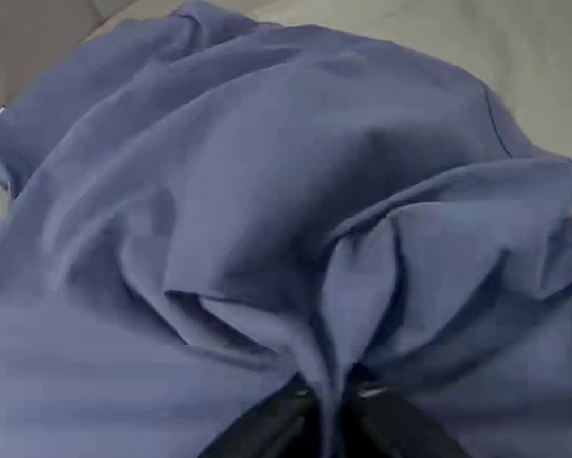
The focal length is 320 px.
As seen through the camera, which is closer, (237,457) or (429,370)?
(237,457)

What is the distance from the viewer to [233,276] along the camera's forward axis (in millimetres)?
108

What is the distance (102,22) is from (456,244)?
429 mm

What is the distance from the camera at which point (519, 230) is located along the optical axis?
0.298 ft

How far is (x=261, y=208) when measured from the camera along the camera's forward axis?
111 mm

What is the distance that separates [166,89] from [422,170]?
138mm

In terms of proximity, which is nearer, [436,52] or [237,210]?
[237,210]

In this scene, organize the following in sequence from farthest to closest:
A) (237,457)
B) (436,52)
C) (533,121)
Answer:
1. (436,52)
2. (533,121)
3. (237,457)

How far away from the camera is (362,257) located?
10.2 centimetres

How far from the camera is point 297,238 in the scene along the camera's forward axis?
114 millimetres

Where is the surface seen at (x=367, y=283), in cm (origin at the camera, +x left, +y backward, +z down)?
(-2.5, -9.6, 1.7)

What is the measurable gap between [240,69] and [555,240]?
179 mm

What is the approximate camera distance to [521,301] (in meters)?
0.104

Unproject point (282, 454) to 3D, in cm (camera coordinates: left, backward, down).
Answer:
(0.3, -6.4, 5.3)

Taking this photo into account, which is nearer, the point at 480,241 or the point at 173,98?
the point at 480,241

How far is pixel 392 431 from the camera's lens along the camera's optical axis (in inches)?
2.48

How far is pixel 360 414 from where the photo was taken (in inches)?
2.84

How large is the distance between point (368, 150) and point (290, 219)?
0.039m

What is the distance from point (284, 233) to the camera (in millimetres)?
112

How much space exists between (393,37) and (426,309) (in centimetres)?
18.4

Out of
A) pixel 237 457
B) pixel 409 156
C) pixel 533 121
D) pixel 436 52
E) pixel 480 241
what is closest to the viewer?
pixel 237 457

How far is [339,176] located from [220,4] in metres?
0.251

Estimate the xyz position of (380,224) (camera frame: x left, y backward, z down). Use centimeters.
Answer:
(-3.1, -10.3, -0.2)
